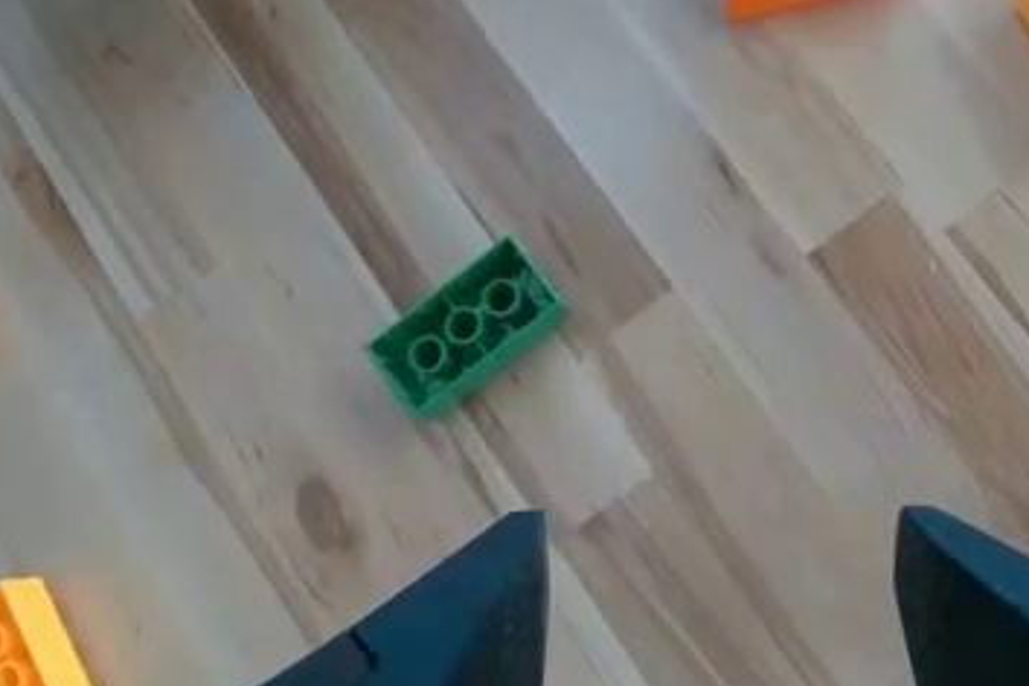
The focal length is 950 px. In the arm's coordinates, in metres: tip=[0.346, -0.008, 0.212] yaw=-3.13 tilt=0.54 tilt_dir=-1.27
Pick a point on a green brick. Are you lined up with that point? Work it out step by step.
Green brick: pixel (469, 324)
Going straight down, the gripper lands at: (783, 541)
Gap right in the image: about -0.107 m
Gap up in the image: about 0.074 m
Image right, in the arm's axes = (cos(yaw), sin(yaw)) = (cos(-3.13), sin(-3.13)) = (-1.000, -0.012)
Image up, in the arm's axes = (-sin(yaw), cos(yaw)) = (0.012, -1.000)
Move = gap right * image right + gap up * image up = -0.107 * (-1.000, -0.012) + 0.074 * (0.012, -1.000) = (0.108, -0.073) m
Target = tip + move = (0.346, -0.008) + (0.108, -0.073) = (0.454, -0.081) m
Distance to move = sqrt(0.108^2 + (-0.073)^2) = 0.130 m
Lined up (within 0.02 m)? 0.130 >= 0.02, so no
